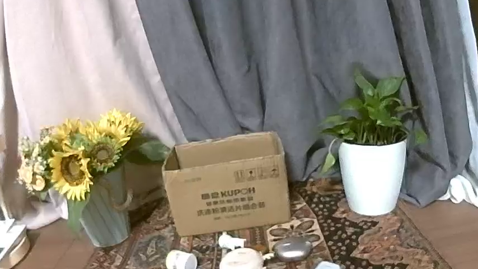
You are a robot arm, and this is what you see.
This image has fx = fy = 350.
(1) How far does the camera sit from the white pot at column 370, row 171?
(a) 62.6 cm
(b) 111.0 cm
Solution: a
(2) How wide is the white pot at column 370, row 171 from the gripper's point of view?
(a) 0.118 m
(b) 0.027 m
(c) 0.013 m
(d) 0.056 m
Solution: a
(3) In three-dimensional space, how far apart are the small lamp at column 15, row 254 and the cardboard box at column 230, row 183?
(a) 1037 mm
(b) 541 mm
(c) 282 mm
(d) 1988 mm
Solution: b
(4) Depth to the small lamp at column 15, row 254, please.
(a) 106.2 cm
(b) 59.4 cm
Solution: b
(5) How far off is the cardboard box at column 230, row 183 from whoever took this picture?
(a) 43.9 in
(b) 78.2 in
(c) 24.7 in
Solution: c
